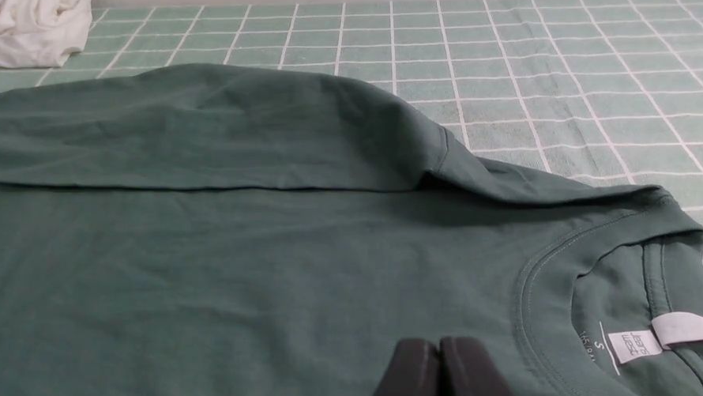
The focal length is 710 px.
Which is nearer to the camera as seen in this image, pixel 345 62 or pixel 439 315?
pixel 439 315

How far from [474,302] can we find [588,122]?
0.714 ft

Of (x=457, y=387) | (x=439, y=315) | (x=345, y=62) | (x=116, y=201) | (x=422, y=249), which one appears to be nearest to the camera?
(x=457, y=387)

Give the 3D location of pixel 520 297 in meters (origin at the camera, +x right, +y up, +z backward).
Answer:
(0.085, -0.050, -0.354)

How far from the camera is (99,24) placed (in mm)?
729

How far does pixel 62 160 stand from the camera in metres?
0.491

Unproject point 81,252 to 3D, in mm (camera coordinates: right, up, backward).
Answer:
(-147, -30, -409)

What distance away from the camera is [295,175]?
0.461 meters

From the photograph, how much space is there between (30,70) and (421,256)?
1.379 ft

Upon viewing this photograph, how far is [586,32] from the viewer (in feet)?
2.144

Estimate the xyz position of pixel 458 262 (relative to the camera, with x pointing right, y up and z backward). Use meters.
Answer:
(0.058, -0.035, -0.381)

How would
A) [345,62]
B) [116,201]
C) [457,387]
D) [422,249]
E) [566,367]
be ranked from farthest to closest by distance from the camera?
[345,62]
[116,201]
[422,249]
[566,367]
[457,387]

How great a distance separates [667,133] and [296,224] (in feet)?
0.885

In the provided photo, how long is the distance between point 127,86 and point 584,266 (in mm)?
387

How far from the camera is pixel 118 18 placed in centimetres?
74.0

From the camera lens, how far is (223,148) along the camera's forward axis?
0.491 m

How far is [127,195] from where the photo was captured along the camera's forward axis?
45.4 centimetres

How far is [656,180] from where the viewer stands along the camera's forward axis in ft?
1.443

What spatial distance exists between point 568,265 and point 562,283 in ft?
0.051

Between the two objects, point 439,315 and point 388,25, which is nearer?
point 439,315

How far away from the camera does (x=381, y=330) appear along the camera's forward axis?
1.129ft

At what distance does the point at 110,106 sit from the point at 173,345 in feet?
0.894

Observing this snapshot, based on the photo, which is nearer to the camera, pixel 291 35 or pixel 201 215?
pixel 201 215
